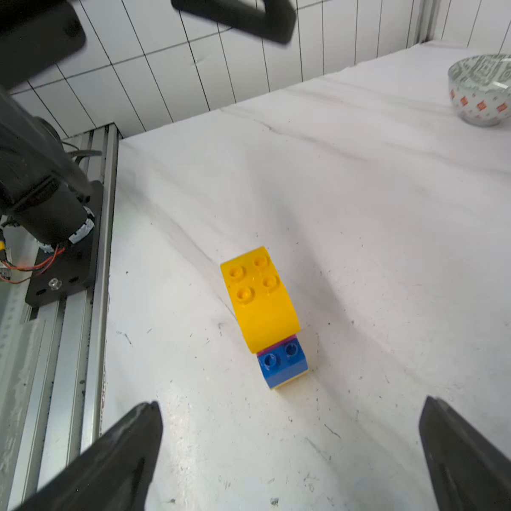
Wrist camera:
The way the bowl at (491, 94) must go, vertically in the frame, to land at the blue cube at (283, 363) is down.
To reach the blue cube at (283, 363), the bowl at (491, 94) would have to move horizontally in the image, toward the left.
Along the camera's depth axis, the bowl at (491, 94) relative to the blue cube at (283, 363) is farther.
